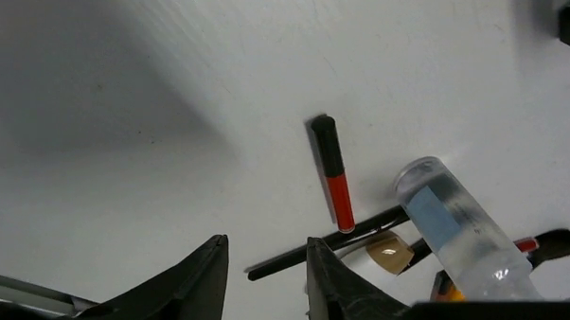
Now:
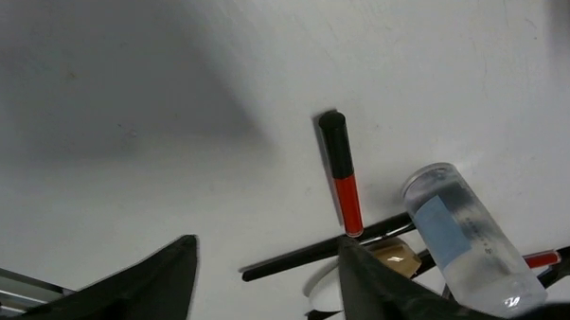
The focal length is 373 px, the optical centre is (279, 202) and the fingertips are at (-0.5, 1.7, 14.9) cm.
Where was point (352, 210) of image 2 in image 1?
[344, 207]
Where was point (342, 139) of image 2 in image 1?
[332, 141]
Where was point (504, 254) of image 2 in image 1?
[492, 233]
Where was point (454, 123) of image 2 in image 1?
[437, 119]
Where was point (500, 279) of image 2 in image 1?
[490, 255]
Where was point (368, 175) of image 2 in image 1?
[363, 171]
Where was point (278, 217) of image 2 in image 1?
[280, 216]
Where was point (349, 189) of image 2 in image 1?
[341, 187]
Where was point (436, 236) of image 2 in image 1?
[430, 224]
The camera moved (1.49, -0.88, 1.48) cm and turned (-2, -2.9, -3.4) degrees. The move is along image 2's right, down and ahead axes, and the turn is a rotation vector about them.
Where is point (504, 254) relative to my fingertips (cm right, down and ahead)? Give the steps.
Match in image 1: (492, 233)
Lens distortion: small
Corrected for the turn = (492, 233) rotated by (2, 2.9, 3.4) degrees = (515, 234)
Disparity in y = 234 - 254 = -20 px
Pixels from centre = 234 - 202 = 32 px
Depth = (focal length * move down - pixels from centre * move ahead) / disparity = (373 * (-0.88) - 32 * 1.48) / (-20) = (-328.24 - 47.36) / (-20) = -375.6 / (-20) = 18.8 cm
Right of the camera: about 11.5 cm
Down from the camera: about 2.6 cm
Offset = (right, down, depth) - fingertips = (11.5, 2.6, 18.8) - (-0.5, 1.7, 14.9) = (12.0, 0.9, 3.9) cm
Between the fingers? no
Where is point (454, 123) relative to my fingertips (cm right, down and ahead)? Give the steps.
Match in image 1: (437, 119)
Lens distortion: small, but the point shifts too little to triangulate reliably
Depth: about 21.2 cm
Right of the camera = (x - centre x) * depth / focal length = (454 - 279) * 21.2 / 373 = 9.9 cm
Down from the camera = (y - centre y) * depth / focal length = (123 - 202) * 21.2 / 373 = -4.5 cm
Offset = (right, down, depth) - fingertips = (9.9, -4.5, 21.2) - (-0.5, 1.7, 14.9) = (10.4, -6.2, 6.3) cm
Between the fingers? no
